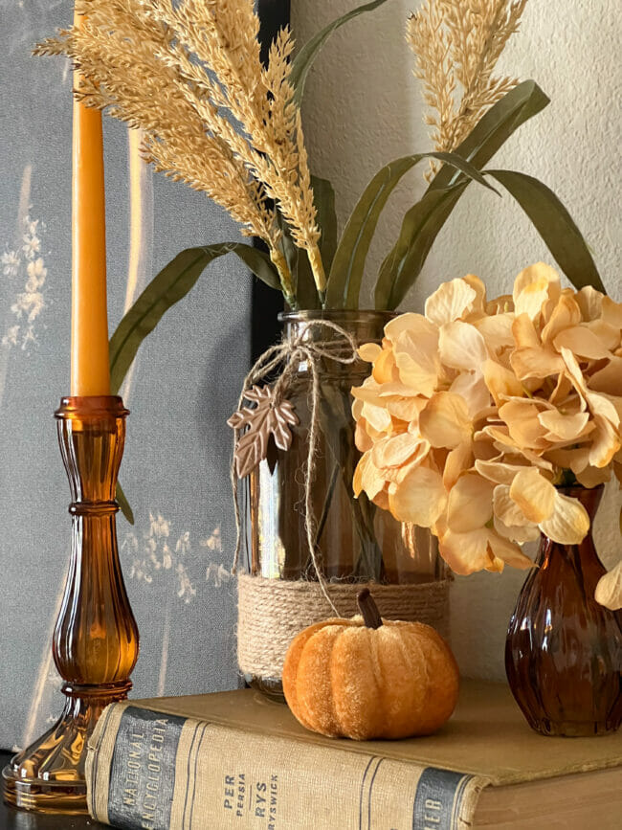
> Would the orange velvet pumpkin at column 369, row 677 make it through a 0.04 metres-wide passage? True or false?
false
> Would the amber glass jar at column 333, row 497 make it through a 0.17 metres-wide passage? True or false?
true
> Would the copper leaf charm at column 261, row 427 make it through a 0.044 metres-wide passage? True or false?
true
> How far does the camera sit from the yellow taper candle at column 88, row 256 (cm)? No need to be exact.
Somewhere near 91 centimetres.
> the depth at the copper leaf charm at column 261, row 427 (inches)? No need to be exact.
34 inches from the camera.
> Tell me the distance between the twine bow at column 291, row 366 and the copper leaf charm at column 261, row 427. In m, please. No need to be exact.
The distance is about 0.04 metres.
